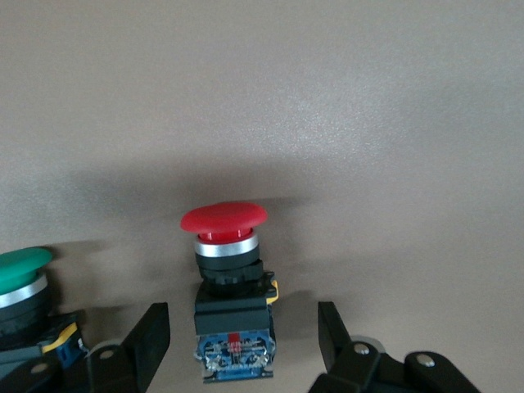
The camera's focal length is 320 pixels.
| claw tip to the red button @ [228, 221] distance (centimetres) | 5 |
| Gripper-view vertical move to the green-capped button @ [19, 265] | up |
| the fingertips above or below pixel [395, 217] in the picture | below |
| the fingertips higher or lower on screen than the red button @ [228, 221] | lower |
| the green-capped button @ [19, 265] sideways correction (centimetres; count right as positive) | -10 |
